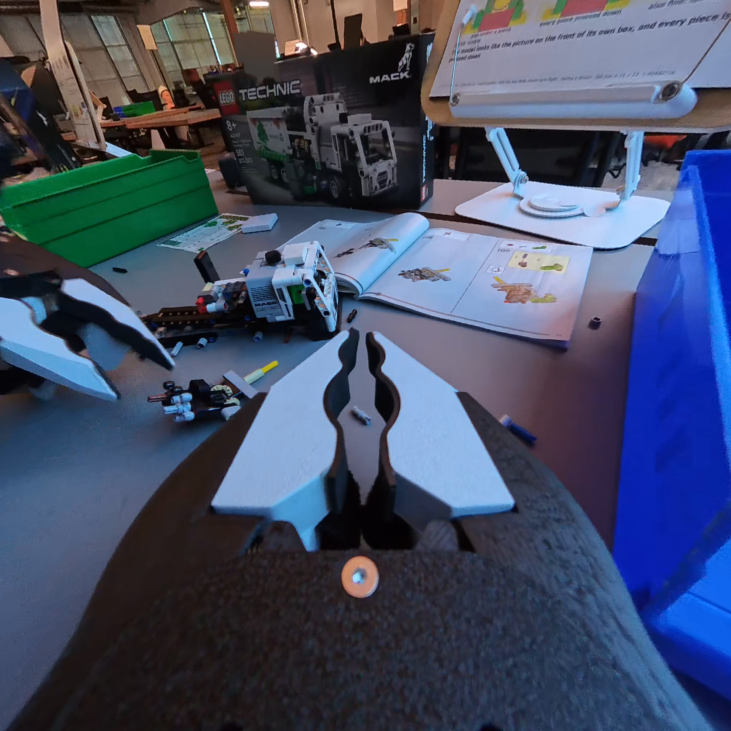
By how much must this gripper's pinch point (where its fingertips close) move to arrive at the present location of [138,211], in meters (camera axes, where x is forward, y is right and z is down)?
(0.351, -0.372, -0.238)

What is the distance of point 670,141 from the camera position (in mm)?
2546

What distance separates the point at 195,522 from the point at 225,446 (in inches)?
0.79

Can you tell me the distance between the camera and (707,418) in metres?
0.09

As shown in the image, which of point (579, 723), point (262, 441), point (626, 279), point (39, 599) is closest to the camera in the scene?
point (579, 723)

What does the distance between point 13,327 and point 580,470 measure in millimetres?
347

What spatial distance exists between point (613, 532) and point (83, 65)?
7.94 meters

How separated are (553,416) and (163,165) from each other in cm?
65.2

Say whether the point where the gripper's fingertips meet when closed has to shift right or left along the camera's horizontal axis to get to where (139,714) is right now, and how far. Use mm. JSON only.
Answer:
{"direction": "left", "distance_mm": 27}

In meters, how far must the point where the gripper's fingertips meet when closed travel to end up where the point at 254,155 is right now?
0.57

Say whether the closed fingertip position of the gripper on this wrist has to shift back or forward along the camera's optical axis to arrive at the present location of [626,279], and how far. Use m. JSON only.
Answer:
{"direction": "forward", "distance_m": 0.137}

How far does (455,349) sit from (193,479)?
0.719ft

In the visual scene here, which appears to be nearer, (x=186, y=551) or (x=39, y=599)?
(x=186, y=551)

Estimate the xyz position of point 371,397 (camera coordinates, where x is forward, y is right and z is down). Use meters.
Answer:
(0.228, 0.004, 0.024)

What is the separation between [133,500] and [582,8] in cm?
52.3

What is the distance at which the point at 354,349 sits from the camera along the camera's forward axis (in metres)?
0.14

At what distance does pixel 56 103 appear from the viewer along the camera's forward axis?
3.573 ft

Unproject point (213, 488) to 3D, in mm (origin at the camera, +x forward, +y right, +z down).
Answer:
(68, -33, 27)

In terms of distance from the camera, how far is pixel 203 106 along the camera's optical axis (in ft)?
15.92

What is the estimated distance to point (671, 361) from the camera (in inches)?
5.10

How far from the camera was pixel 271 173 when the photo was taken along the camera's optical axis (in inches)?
21.74

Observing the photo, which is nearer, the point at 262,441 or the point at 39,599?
the point at 262,441

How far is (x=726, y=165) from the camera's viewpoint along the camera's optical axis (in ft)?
0.68

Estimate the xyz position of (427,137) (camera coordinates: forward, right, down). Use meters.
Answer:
(0.438, 0.089, -0.326)

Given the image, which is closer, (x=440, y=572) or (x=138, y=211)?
(x=440, y=572)

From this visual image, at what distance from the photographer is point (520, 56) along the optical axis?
11.90 inches

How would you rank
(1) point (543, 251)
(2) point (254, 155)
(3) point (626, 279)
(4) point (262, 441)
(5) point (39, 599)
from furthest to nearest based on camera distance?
(2) point (254, 155), (1) point (543, 251), (3) point (626, 279), (5) point (39, 599), (4) point (262, 441)
